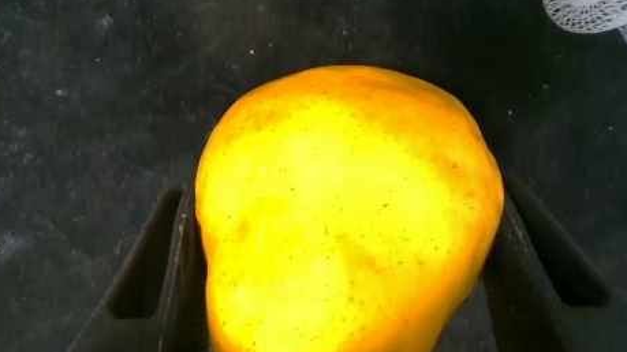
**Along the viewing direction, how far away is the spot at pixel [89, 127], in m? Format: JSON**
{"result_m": 0.123}

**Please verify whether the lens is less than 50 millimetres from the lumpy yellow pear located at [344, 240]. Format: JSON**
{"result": false}

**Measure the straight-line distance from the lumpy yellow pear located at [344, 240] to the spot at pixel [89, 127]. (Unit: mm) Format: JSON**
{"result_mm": 89}

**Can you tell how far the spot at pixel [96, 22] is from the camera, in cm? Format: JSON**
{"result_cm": 11.4}

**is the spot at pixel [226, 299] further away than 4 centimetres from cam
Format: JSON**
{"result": true}

